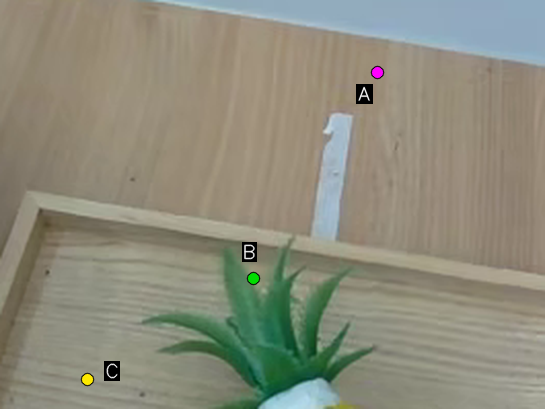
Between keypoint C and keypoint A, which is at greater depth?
Keypoint A
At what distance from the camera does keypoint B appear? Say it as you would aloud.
Thirty-six centimetres
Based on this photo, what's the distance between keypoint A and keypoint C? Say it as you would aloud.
Twenty-three centimetres
